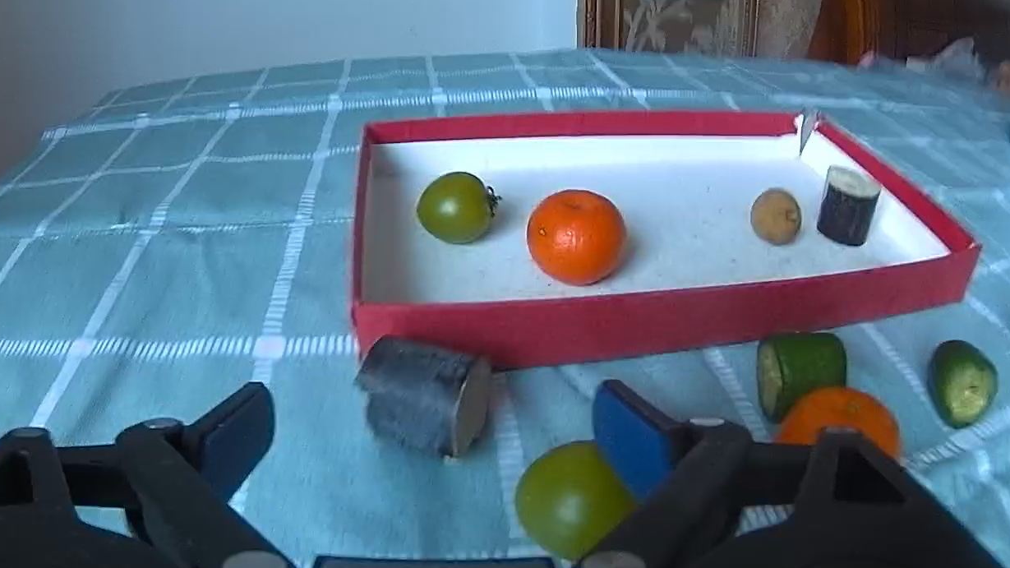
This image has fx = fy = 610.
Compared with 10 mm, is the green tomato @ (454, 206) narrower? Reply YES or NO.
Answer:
NO.
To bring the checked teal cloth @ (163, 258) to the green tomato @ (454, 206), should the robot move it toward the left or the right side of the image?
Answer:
right
